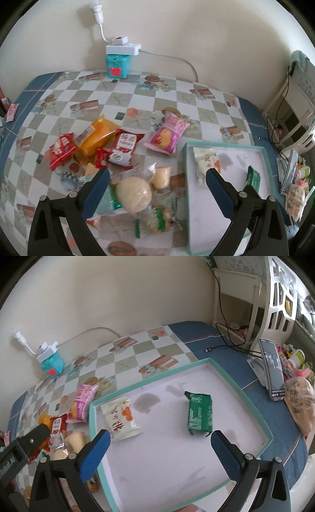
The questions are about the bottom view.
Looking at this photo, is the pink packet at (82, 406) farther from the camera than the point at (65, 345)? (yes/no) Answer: No.
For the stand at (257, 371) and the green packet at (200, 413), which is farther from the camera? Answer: The stand.
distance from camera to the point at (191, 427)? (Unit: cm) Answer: Approximately 18.0 cm.
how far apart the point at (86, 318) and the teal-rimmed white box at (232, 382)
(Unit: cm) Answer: Approximately 50.8 cm.
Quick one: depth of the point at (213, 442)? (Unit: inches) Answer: Approximately 3.7 in.
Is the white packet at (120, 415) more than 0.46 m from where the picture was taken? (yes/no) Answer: No.
